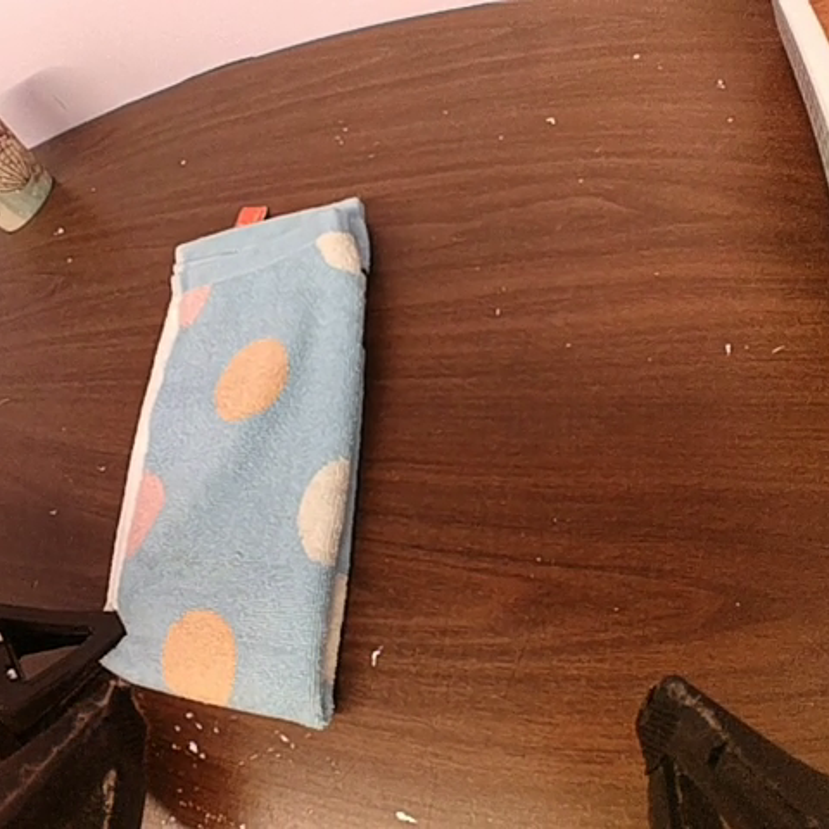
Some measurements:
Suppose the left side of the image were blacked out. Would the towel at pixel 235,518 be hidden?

yes

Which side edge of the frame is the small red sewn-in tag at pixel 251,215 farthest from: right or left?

right

